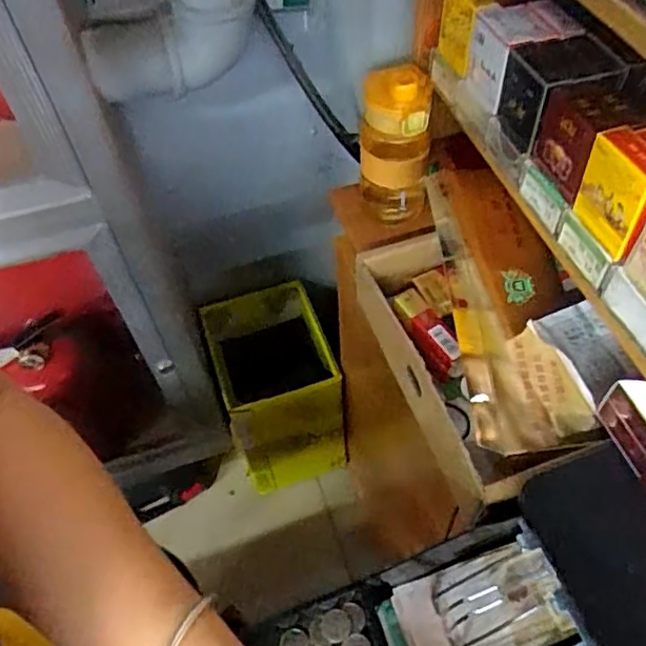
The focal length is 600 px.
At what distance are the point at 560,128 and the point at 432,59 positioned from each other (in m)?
0.21

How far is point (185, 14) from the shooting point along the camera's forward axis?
64.0 cm

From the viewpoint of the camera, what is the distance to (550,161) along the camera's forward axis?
455 mm

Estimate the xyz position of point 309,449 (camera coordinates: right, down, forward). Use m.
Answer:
(-0.027, 0.272, 1.302)

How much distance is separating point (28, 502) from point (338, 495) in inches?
43.19

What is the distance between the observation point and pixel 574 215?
43.9cm

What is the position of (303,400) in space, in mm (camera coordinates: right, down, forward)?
(-34, 139, 1090)

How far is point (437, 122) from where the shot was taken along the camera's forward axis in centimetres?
72.6

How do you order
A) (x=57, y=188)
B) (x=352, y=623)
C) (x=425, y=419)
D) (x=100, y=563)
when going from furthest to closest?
(x=57, y=188)
(x=425, y=419)
(x=352, y=623)
(x=100, y=563)

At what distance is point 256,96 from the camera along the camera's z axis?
35.42 inches

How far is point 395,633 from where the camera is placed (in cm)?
44.7

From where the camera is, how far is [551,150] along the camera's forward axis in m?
0.45

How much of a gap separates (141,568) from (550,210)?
377 mm

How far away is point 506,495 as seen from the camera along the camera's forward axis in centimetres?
45.6

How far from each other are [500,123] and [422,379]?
0.23 meters

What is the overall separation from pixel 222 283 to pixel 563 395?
829mm

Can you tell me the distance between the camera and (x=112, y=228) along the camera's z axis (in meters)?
0.69

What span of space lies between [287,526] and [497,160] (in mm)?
1068

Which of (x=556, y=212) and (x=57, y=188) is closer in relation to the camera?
(x=556, y=212)

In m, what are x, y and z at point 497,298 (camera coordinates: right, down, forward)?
(0.181, -0.026, 0.615)

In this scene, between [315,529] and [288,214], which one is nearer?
[288,214]

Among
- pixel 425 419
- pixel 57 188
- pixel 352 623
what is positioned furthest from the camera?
pixel 57 188

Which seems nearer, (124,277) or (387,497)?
(124,277)
